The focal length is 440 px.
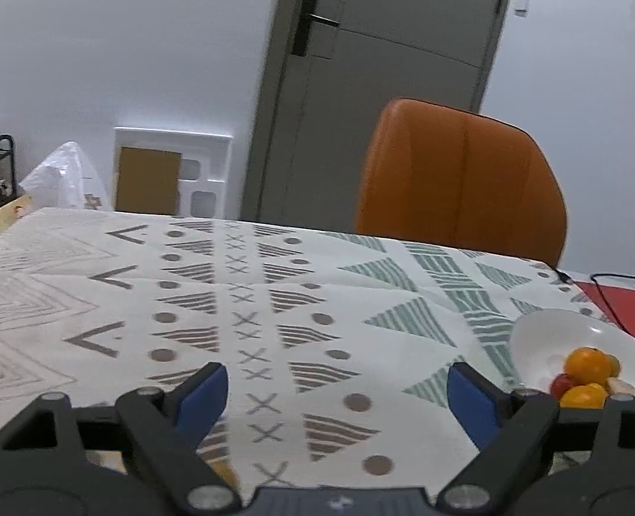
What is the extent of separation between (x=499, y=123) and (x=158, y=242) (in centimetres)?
72.8

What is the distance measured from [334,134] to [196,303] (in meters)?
1.42

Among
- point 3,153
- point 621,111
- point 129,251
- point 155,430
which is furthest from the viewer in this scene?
point 3,153

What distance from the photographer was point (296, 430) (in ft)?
0.81

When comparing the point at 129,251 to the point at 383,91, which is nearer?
the point at 129,251

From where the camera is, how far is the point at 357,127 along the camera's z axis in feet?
5.41

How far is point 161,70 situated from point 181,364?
4.849 ft

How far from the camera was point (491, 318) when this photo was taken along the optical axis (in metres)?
0.40

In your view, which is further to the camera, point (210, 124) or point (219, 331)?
point (210, 124)

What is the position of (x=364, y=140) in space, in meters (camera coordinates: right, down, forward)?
(0.182, -0.463, 1.679)

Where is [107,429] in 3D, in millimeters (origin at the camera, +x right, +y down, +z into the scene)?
(-48, 39, 86)

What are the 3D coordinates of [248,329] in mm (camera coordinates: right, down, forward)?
(-53, 54, 327)

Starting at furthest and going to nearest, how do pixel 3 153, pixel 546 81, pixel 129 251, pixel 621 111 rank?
pixel 3 153 > pixel 546 81 > pixel 621 111 > pixel 129 251

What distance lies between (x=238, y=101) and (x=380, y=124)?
0.98m

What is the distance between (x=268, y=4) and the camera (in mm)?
1385

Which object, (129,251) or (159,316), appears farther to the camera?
(129,251)

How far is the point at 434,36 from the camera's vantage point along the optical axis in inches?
59.50

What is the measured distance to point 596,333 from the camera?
0.36 m

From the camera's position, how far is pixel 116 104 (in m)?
1.47

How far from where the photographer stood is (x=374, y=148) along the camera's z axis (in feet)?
2.29

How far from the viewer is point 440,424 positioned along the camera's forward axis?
270 mm

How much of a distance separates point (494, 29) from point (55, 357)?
1836 millimetres

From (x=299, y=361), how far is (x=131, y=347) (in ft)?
0.39
